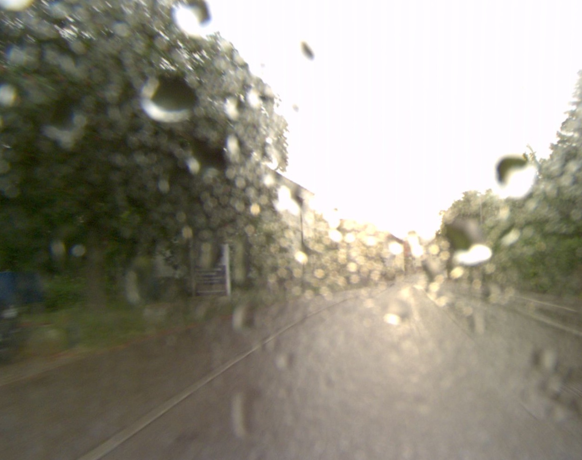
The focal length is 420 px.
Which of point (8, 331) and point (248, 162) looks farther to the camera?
point (248, 162)

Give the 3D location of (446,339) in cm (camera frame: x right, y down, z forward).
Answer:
(331, 230, 840)

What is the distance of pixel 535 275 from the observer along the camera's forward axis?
18.8 meters

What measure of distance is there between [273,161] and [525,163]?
29083 millimetres

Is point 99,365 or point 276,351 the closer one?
point 99,365

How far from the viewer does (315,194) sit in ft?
125

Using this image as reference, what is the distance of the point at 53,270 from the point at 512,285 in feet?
77.4

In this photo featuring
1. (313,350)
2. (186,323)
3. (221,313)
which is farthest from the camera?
(221,313)

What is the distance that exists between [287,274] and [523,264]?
41.1 feet

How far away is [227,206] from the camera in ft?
32.3

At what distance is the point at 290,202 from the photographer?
25.9m

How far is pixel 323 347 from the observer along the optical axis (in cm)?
797

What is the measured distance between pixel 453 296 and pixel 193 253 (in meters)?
14.1

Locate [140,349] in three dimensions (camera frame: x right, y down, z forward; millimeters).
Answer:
(-2741, 2277, 8441)

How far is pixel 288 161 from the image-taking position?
12620 millimetres

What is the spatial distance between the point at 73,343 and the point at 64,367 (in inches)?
30.7

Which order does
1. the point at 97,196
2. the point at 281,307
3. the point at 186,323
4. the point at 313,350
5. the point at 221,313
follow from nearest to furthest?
1. the point at 313,350
2. the point at 186,323
3. the point at 97,196
4. the point at 221,313
5. the point at 281,307

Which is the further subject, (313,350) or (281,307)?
(281,307)

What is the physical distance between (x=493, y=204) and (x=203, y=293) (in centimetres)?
6436

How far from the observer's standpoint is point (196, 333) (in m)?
10.0

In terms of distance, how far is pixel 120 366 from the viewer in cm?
705

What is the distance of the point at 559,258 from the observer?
15362 mm

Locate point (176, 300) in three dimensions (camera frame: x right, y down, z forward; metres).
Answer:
(-4.00, 2.63, 16.27)
